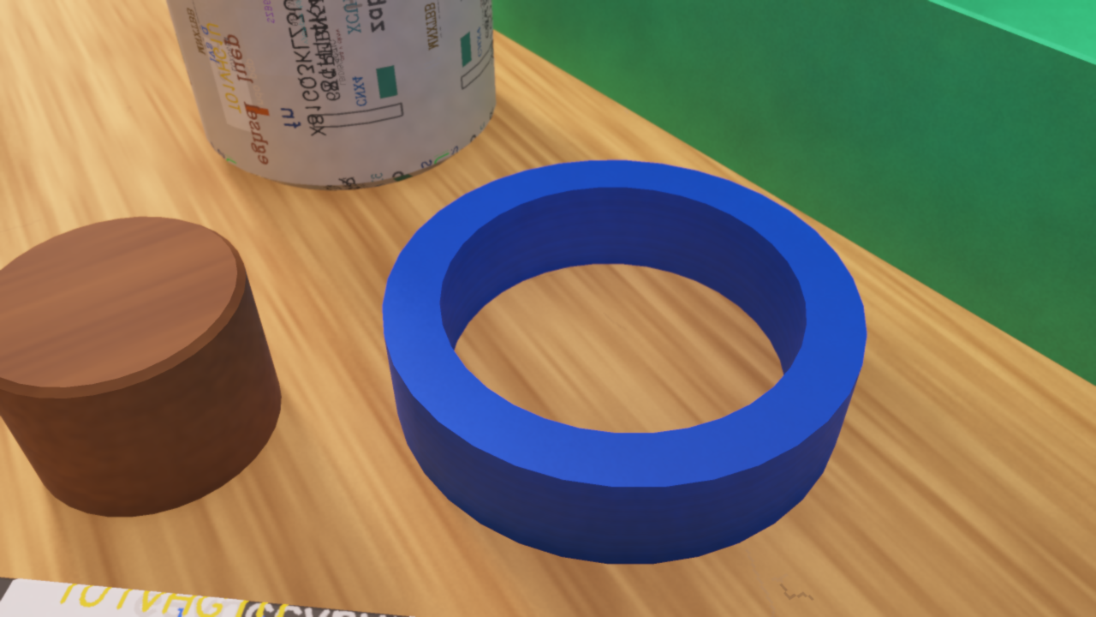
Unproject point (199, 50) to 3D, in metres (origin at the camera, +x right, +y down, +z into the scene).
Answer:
(-0.090, -0.067, 0.235)

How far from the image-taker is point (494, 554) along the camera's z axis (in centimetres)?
17.2

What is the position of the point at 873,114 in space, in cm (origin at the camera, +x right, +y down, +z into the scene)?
(7.8, -4.7, 21.8)

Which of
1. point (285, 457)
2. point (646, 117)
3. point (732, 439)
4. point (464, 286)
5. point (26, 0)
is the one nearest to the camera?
point (732, 439)

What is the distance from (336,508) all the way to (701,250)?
0.105m

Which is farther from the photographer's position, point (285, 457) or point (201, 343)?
point (285, 457)

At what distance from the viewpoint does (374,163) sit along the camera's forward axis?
0.248m

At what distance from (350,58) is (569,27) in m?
0.095

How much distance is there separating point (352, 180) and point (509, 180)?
5.3cm

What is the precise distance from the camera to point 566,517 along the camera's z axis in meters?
0.162

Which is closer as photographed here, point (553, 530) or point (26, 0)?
point (553, 530)

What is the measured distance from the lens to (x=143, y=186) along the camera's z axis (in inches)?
10.26

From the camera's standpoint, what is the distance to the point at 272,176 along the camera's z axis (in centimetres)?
25.2

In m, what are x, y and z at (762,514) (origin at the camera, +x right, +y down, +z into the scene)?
(0.040, 0.039, 0.171)

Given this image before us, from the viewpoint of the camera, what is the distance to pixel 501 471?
0.528ft

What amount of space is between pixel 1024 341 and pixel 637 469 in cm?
11.3

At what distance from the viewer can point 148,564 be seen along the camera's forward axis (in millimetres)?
170

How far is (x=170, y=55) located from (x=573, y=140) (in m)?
0.151

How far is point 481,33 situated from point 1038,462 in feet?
0.571

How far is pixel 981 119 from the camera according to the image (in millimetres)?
197

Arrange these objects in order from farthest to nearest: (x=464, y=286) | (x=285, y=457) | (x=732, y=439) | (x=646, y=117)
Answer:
(x=646, y=117) > (x=464, y=286) > (x=285, y=457) > (x=732, y=439)

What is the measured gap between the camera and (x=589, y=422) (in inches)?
7.70
